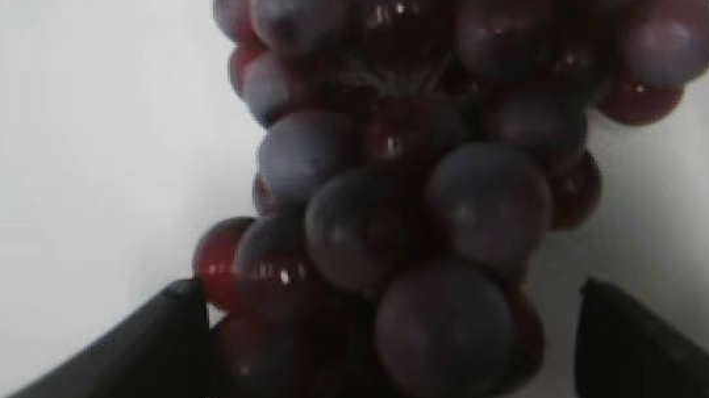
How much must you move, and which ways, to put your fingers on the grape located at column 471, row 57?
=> right by 12 millimeters; up by 51 millimeters; forward by 3 millimeters
